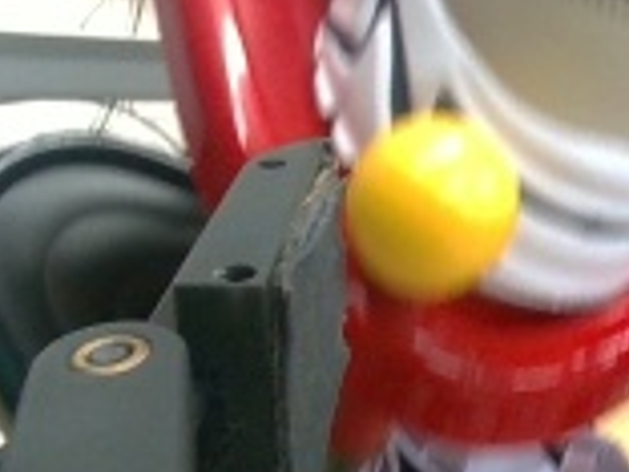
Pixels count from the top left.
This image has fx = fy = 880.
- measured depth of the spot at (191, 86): 198 millimetres
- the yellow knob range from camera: 146 millimetres
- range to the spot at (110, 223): 381 millimetres
